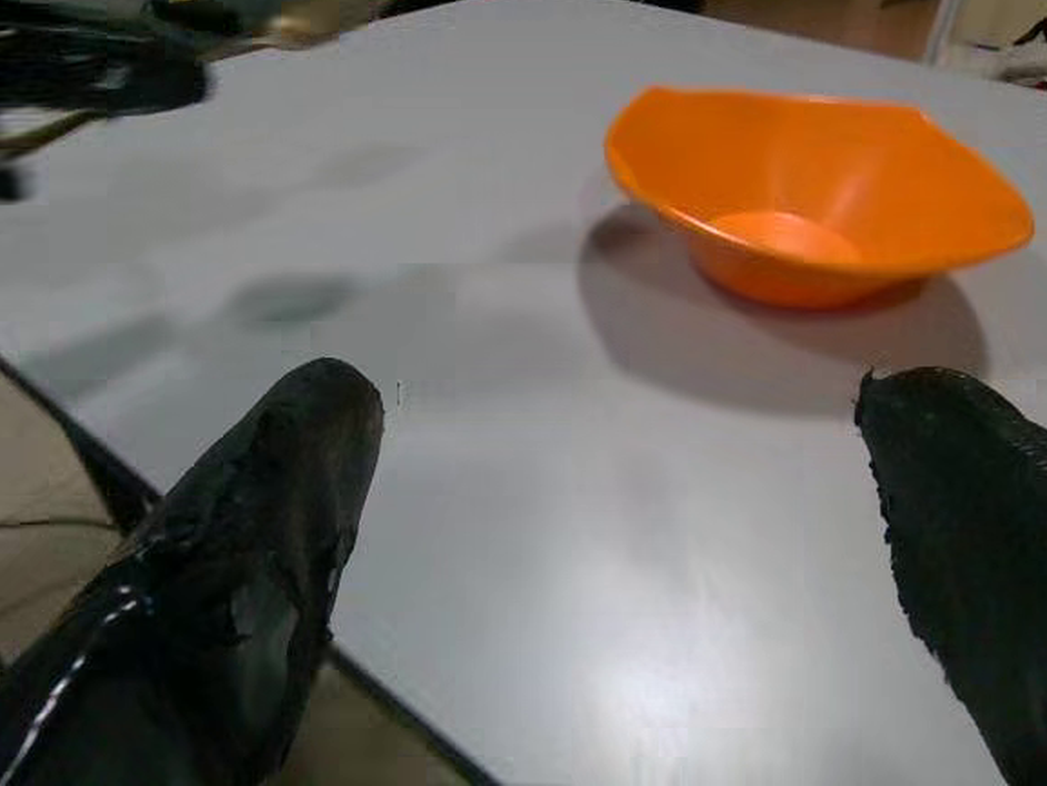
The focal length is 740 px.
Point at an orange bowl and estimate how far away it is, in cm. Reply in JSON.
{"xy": [819, 186], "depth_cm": 37.8}
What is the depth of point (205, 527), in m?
0.062
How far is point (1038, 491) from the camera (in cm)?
6.8
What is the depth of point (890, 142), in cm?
36.5
